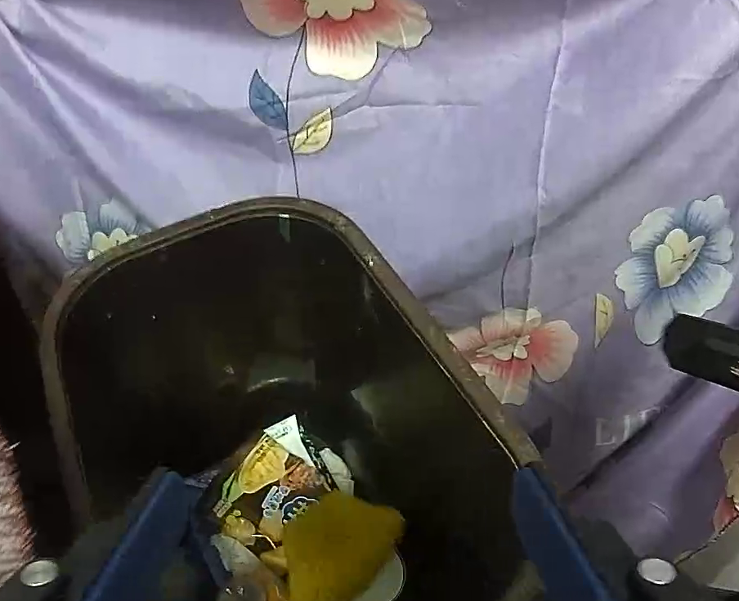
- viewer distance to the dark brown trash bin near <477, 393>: 246 mm
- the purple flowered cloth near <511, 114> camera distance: 355 mm
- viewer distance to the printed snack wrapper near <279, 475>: 443 mm
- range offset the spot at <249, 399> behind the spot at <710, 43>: 222 mm
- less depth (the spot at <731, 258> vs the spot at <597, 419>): the spot at <731, 258>
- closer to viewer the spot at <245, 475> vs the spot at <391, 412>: the spot at <391, 412>
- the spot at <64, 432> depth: 213 mm
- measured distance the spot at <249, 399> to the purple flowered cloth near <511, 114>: 343 mm
